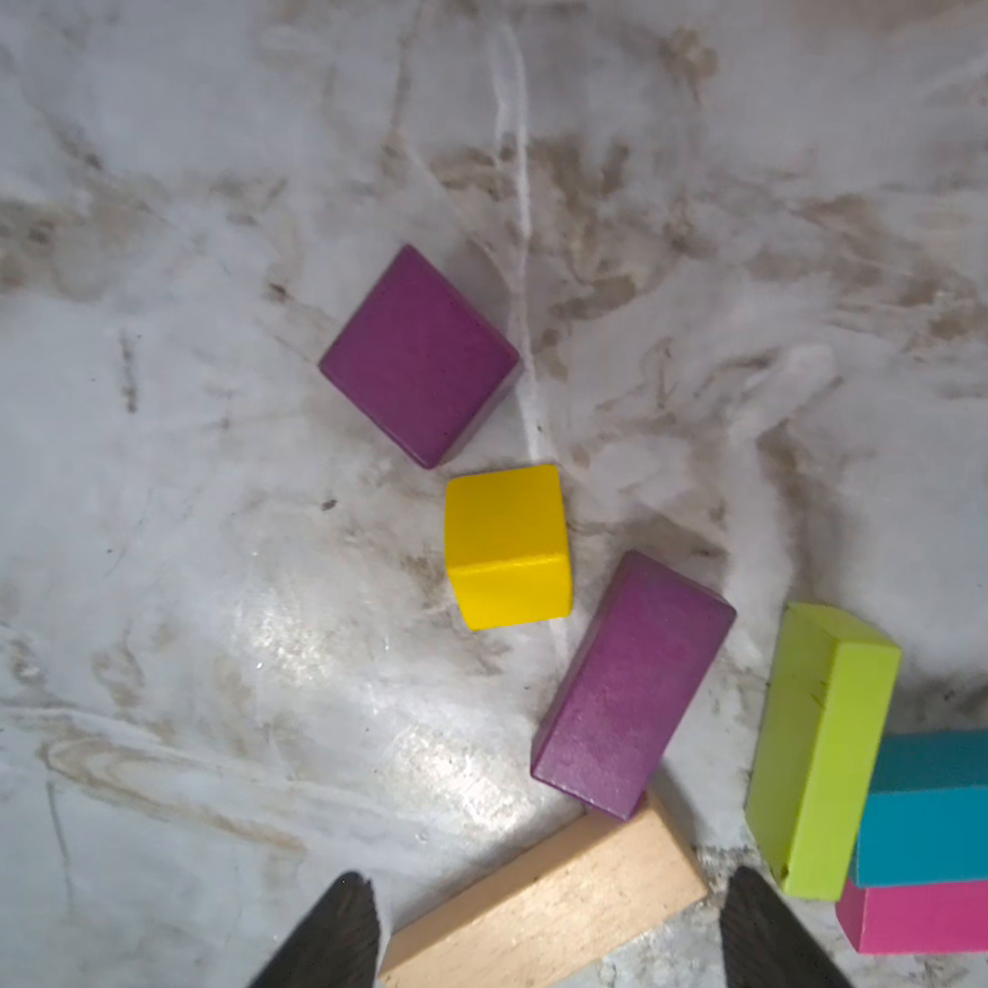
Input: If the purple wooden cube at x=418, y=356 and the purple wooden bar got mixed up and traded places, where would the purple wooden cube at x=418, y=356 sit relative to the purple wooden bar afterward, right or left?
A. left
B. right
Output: B
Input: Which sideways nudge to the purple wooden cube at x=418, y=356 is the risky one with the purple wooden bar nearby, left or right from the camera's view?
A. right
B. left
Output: A
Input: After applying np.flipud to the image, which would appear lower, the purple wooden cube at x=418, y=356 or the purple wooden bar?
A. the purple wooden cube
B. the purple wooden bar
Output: A
